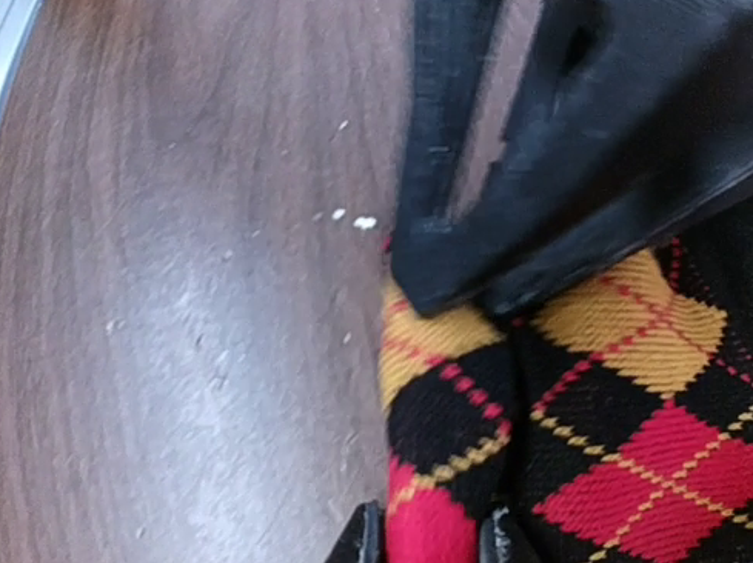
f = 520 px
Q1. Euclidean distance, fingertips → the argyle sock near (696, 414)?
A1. Approximately 2.3 in.

